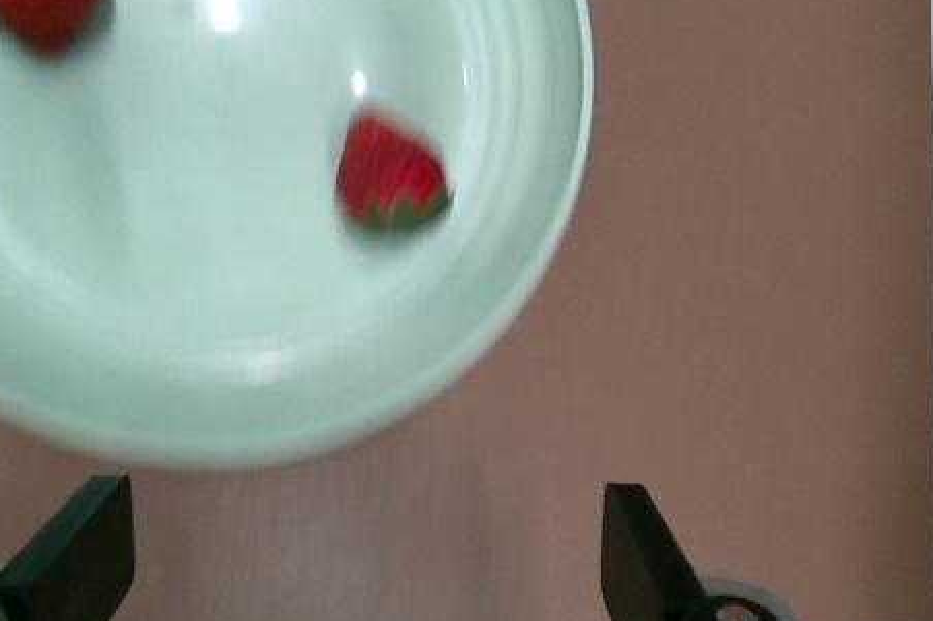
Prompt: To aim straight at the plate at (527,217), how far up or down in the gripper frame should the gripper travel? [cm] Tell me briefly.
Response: Looks like 5.8 cm up.

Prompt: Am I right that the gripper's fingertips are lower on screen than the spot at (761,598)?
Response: No.

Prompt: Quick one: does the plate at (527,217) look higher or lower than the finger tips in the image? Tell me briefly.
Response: The plate at (527,217) is higher in the image.

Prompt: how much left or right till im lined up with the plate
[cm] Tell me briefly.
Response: Best guess: 4.2 cm to the right.

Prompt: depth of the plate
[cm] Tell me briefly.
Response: It's 23.2 cm away.

